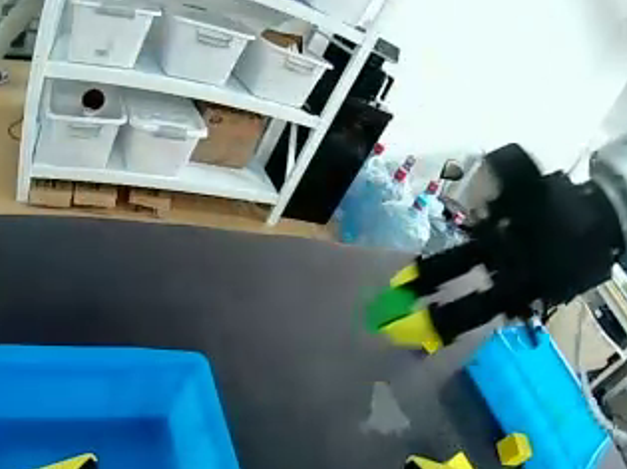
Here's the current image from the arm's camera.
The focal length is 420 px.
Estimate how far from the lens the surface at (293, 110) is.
about 1585 mm
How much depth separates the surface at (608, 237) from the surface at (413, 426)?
about 155 mm
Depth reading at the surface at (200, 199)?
about 1811 mm
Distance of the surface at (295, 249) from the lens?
about 524 mm
